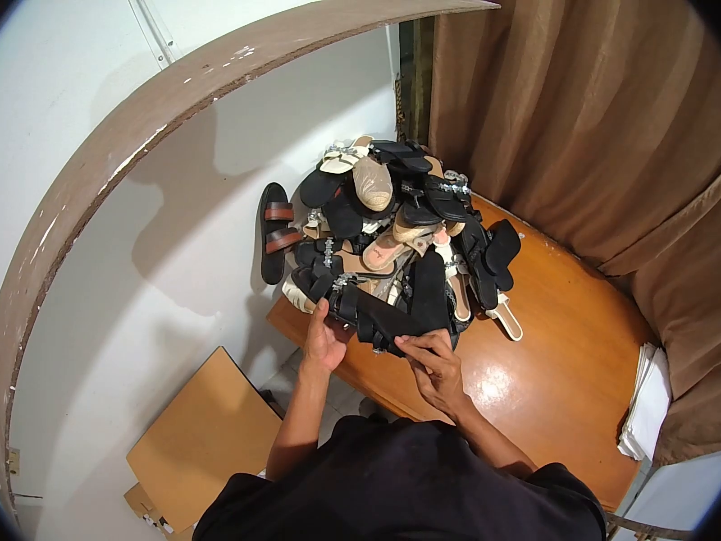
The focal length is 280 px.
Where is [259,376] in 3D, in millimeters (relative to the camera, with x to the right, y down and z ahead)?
(-524, 555, 1301)

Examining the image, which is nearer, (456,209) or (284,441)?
(284,441)

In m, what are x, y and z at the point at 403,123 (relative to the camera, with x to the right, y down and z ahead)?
(0.157, -0.526, 0.889)

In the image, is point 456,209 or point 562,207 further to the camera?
point 562,207

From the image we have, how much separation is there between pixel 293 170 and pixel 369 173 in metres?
0.208

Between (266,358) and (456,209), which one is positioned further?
(266,358)

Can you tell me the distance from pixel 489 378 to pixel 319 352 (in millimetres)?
526

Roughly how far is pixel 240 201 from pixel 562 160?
856mm

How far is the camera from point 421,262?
748 millimetres

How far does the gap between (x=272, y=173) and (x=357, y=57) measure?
0.377 metres

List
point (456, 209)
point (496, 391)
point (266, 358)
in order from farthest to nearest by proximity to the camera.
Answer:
point (266, 358) > point (496, 391) > point (456, 209)

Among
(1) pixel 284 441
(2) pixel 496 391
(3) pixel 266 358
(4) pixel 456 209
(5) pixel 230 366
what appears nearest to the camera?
(1) pixel 284 441

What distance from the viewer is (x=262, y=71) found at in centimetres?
15.7

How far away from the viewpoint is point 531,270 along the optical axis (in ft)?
2.587

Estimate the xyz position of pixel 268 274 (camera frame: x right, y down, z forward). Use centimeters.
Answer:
(-24.4, 1.2, 70.7)

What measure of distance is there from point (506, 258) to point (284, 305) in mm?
690

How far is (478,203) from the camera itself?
916mm

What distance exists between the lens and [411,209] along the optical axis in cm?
60.4

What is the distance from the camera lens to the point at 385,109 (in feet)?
2.611

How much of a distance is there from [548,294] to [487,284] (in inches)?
11.05

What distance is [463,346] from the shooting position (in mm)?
719

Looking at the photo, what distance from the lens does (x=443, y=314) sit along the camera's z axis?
706 millimetres

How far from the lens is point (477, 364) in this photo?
70.1cm
